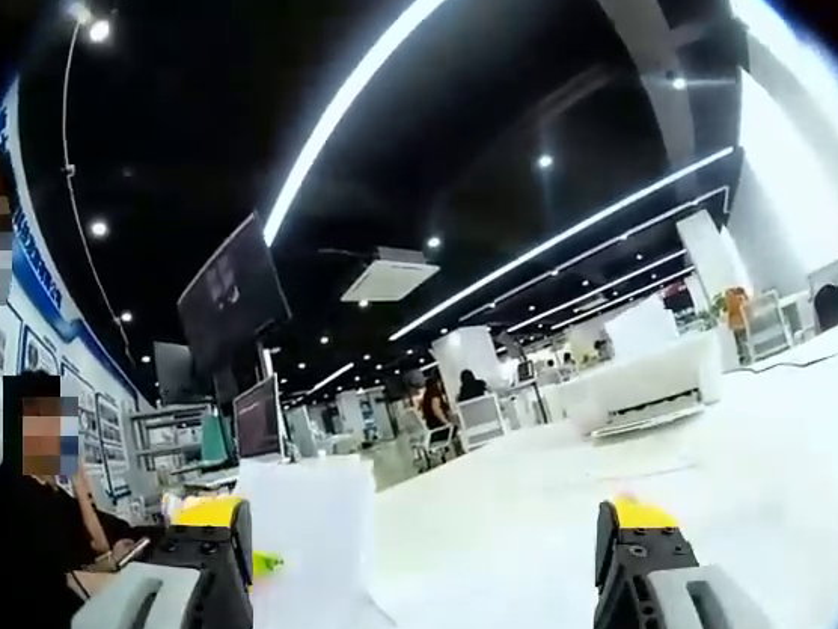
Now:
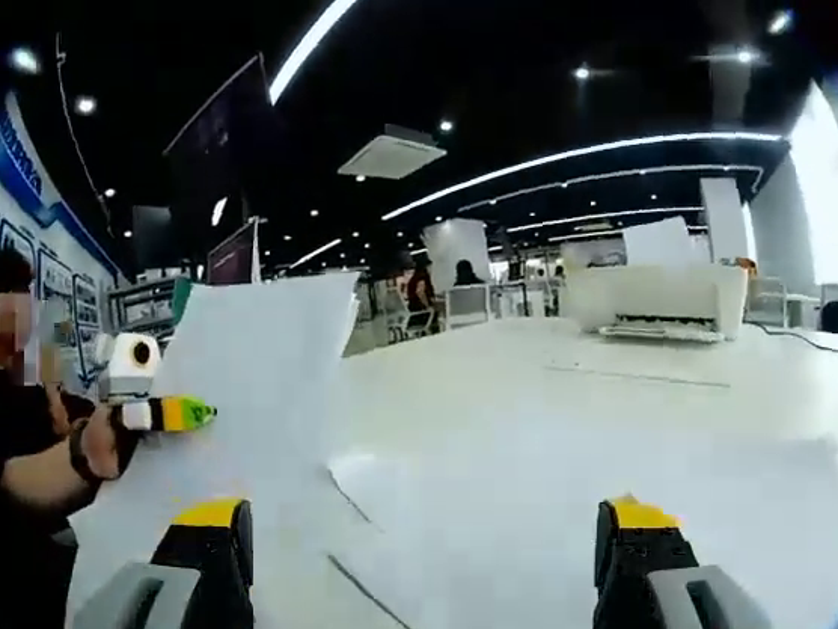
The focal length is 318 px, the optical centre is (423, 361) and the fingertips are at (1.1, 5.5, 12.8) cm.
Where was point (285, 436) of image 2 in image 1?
[337, 575]
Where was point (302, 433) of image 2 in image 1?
[349, 572]
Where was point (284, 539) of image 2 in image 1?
out of view
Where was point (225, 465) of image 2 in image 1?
[291, 604]
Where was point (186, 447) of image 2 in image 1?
[260, 585]
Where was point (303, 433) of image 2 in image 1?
[350, 572]
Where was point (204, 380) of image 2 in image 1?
[267, 537]
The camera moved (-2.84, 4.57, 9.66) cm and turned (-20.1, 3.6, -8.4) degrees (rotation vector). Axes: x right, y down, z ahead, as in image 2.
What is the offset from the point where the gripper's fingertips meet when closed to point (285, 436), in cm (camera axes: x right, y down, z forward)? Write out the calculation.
Match in image 1: (337, 575)
Lens distortion: too large to triangulate
Depth ~ 20.5 cm
Right of the camera ~ -9.7 cm
Down from the camera ~ 5.3 cm
Offset = (right, down, depth) - fingertips = (-9.7, 5.3, 20.5) - (1.1, 5.5, 12.8) = (-10.8, -0.2, 7.7) cm
Between the fingers? no
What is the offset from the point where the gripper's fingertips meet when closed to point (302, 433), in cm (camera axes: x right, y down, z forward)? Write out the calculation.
Match in image 1: (349, 572)
Lens distortion: too large to triangulate
Depth ~ 20.6 cm
Right of the camera ~ -8.4 cm
Down from the camera ~ 5.0 cm
Offset = (right, down, depth) - fingertips = (-8.4, 5.0, 20.6) - (1.1, 5.5, 12.8) = (-9.5, -0.5, 7.8) cm
Between the fingers? no
